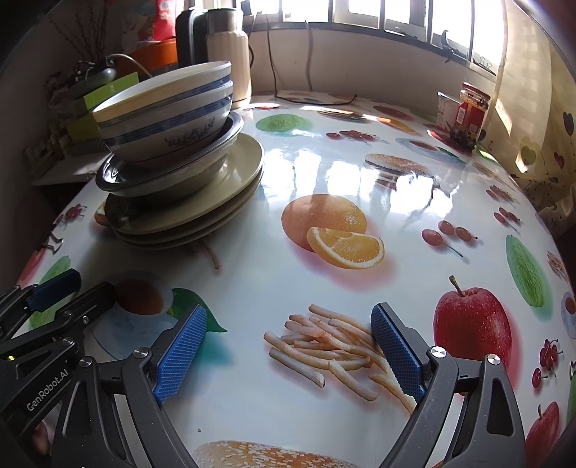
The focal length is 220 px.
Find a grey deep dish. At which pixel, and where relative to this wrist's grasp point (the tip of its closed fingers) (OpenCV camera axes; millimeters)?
(169, 176), offset (-70, -76, -18)

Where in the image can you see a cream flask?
(230, 54)

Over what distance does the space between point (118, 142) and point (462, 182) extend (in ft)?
1.154

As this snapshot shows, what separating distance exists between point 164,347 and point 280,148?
0.236 m

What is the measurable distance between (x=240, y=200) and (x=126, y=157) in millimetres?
88

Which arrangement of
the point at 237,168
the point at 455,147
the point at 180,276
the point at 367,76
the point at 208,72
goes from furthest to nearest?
the point at 367,76 → the point at 455,147 → the point at 237,168 → the point at 180,276 → the point at 208,72

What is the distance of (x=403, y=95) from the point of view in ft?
1.496

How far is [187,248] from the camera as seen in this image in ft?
0.491

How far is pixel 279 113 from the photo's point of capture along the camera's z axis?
0.343 meters

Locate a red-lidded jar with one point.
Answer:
(471, 111)

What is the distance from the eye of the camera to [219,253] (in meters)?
0.146

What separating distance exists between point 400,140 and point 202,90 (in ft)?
0.961

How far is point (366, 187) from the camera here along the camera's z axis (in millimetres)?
193

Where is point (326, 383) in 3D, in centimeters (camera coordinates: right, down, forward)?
(1.9, 6.8, 9.3)

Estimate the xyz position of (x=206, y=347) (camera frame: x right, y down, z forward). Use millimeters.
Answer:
(-44, 55, 105)

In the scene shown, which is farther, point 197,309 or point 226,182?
point 226,182

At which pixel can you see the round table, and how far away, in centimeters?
(324, 173), 20.7 centimeters

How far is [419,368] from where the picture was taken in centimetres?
6.0

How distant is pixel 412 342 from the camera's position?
7.3 centimetres

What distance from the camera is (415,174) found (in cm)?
21.5

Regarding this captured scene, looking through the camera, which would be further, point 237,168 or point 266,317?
point 237,168
